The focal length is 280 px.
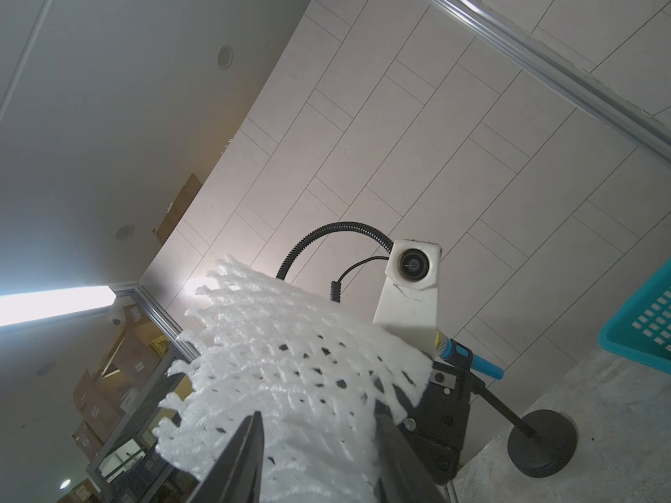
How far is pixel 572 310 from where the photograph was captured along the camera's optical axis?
2.060 ft

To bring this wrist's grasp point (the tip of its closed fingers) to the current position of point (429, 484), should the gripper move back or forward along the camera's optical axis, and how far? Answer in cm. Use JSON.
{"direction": "back", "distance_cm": 3.0}

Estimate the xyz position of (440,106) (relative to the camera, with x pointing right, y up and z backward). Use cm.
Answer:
(23.6, 30.7, -67.9)

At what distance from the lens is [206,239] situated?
82.6cm

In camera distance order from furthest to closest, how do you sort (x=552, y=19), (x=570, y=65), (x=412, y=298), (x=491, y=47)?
(x=491, y=47), (x=570, y=65), (x=552, y=19), (x=412, y=298)

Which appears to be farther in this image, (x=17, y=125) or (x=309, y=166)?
(x=17, y=125)

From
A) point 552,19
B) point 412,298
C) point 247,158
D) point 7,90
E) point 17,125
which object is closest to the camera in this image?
point 412,298

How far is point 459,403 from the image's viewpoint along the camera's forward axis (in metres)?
0.211

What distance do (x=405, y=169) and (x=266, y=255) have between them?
0.421m

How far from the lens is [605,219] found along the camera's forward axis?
61.5cm

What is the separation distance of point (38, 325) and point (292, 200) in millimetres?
621

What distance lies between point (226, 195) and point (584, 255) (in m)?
0.872

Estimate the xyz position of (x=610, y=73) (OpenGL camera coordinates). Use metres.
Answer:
(0.494, 0.298, -0.564)

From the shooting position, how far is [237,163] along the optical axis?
2.630 feet

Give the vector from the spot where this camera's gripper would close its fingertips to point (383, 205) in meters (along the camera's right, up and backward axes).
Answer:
(0.121, 0.159, -0.622)

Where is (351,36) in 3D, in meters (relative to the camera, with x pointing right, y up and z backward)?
(0.035, 0.488, -0.720)

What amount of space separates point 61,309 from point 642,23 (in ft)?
3.844

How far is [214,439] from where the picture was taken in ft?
0.368

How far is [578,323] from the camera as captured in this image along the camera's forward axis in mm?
625

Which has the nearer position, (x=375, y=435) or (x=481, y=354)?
(x=375, y=435)

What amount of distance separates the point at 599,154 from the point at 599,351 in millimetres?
360

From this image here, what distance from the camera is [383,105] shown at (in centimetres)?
70.8

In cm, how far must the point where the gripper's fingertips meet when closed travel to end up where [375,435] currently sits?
2.0

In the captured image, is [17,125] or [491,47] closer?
[491,47]

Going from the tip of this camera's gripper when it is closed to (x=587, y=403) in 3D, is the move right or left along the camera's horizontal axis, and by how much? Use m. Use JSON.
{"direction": "right", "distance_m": 0.429}

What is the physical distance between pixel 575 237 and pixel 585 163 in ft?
0.459

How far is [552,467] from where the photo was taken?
0.451 m
